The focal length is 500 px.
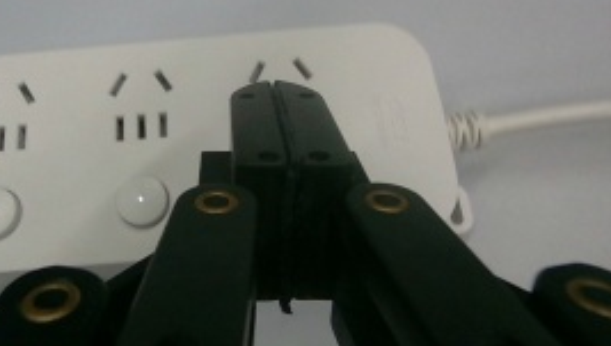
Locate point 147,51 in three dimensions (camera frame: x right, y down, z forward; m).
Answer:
(-0.049, -0.038, 0.149)

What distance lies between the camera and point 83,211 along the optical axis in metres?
0.13

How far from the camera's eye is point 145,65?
14.7 centimetres

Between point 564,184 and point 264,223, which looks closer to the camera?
point 264,223

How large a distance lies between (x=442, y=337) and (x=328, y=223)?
3.3 cm

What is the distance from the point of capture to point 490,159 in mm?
181

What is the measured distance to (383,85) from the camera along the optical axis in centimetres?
15.2

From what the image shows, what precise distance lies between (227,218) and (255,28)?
0.435 feet

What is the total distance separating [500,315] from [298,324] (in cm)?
10.8

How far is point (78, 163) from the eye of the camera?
136 mm

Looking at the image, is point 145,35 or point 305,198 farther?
point 145,35

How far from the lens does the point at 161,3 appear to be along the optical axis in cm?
18.7

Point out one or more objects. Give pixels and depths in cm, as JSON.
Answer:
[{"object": "strip", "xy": [69, 156], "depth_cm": 13.7}]

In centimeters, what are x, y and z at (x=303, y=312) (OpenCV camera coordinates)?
(-0.1, 4.4, 16.0)

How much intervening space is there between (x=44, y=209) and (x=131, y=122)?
35 mm

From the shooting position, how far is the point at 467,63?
0.627 ft

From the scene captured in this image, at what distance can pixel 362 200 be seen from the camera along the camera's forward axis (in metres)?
0.08
